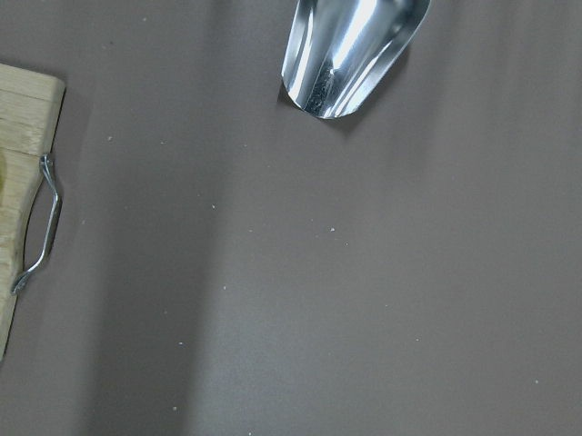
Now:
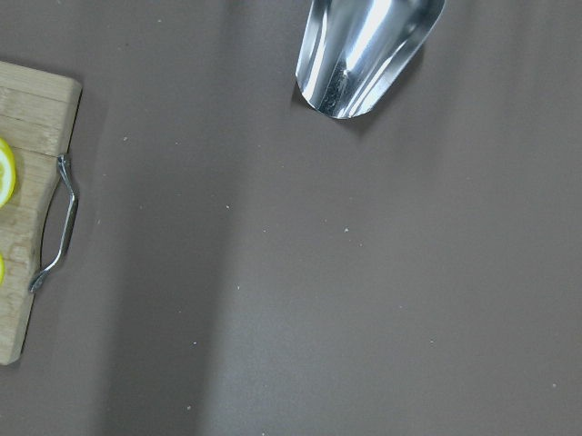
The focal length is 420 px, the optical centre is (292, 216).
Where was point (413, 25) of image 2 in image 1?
[398, 26]
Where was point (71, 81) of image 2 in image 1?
[55, 80]
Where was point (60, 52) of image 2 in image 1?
[43, 50]
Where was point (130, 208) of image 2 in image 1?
[115, 208]
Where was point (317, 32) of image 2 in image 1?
[303, 31]
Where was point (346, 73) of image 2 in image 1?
[333, 72]
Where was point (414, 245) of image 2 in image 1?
[399, 245]
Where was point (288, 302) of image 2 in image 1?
[275, 302]
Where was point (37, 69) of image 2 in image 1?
[20, 67]
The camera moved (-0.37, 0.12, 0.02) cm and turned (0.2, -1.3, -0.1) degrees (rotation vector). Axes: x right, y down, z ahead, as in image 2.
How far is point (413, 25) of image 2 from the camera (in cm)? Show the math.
Same point in image 1: (398, 26)
Lens distortion: small
With the camera's turn undone = (398, 26) rotated by (-0.2, 1.3, 0.1) degrees = (408, 27)
Shift in x = 408 - 413 = -5 px, too small to triangulate
Depth ≈ 33.0 cm
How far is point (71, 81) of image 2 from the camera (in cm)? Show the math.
Same point in image 1: (55, 80)
Lens distortion: small
With the camera's turn undone = (55, 80) rotated by (-0.2, 1.3, 0.1) degrees = (68, 83)
Shift in x = 68 - 71 = -3 px, too small to triangulate
Depth ≈ 33.8 cm
